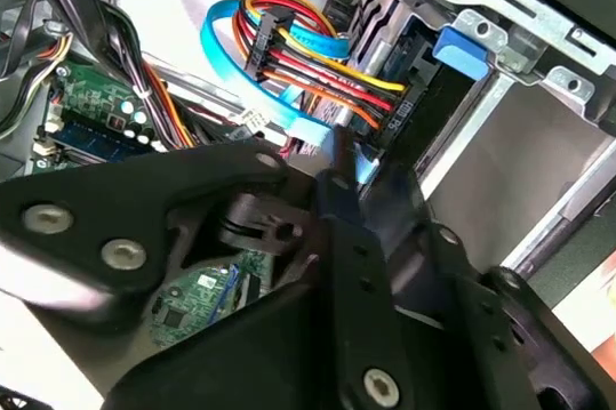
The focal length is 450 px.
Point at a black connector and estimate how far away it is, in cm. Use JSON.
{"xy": [278, 17], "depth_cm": 14.1}
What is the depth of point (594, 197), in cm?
15.2
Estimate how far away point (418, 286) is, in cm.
11.0
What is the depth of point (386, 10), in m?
0.178
